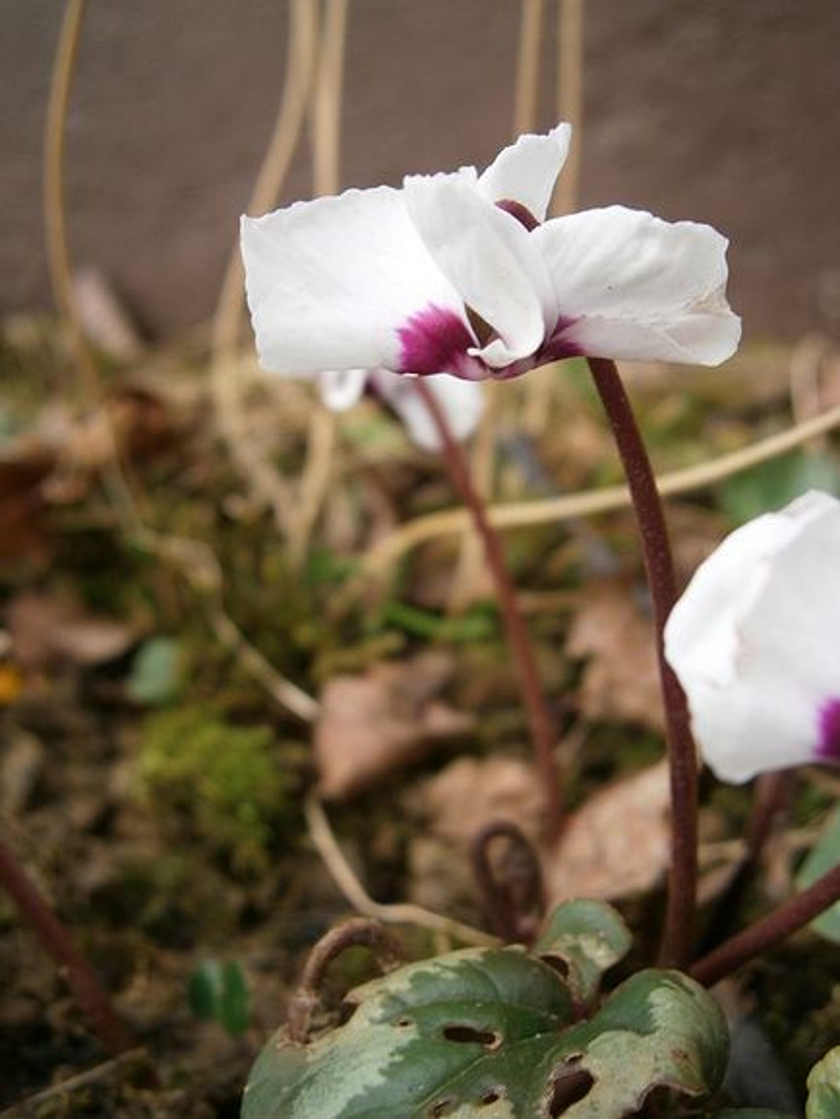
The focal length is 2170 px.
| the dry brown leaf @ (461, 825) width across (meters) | 0.016 |
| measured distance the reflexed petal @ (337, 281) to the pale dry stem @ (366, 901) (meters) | 0.074 |
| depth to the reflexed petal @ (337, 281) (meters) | 0.134 |
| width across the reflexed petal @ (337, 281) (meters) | 0.011 |
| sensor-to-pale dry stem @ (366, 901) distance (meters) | 0.191 |
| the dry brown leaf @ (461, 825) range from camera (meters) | 0.201 |
